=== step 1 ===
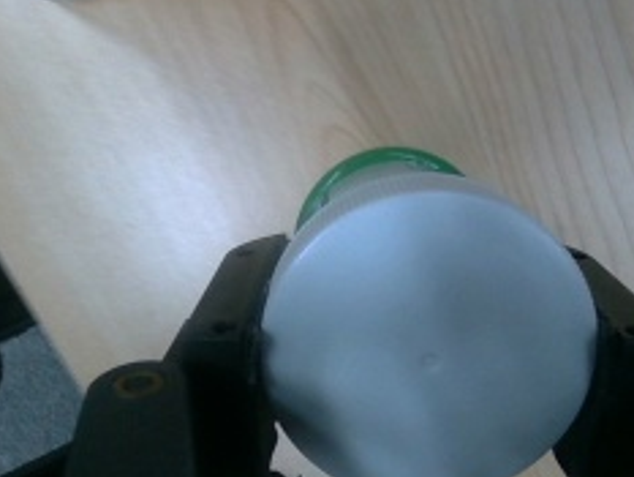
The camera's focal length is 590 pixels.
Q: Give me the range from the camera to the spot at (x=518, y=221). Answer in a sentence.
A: From the look of it, the spot at (x=518, y=221) is 3.0 inches from the camera.
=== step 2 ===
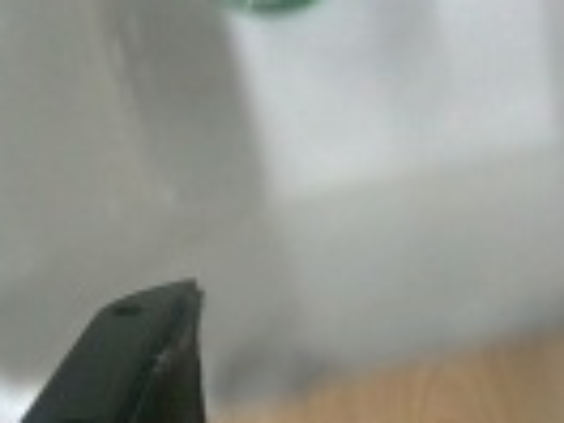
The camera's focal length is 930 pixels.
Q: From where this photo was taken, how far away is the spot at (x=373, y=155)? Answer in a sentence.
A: The camera is separated from the spot at (x=373, y=155) by 9.3 inches.
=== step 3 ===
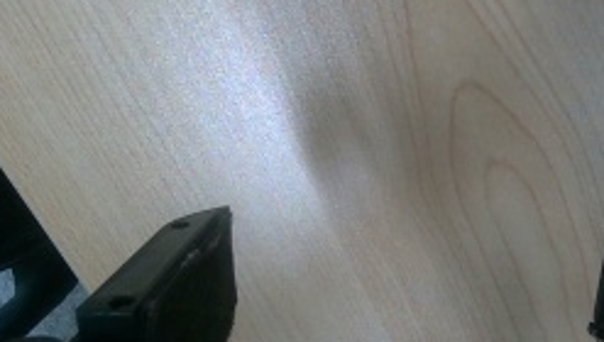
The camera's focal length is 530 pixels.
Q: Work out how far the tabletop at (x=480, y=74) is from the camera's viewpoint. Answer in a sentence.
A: In this image, the depth of the tabletop at (x=480, y=74) is roughly 5.1 inches.
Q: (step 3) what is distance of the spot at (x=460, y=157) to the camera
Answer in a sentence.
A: From the lens, the spot at (x=460, y=157) is about 5.3 inches away.
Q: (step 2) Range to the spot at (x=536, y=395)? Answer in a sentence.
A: The distance between the lens and the spot at (x=536, y=395) is 9.7 inches.
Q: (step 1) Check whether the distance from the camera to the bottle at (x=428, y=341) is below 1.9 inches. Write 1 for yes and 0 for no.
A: 0
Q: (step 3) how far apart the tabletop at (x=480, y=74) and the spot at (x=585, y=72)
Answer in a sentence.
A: The straight-line distance between the tabletop at (x=480, y=74) and the spot at (x=585, y=72) is 1.0 inches.
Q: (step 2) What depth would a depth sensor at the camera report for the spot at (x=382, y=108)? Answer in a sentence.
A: The spot at (x=382, y=108) has a depth from the camera of 9.3 inches.
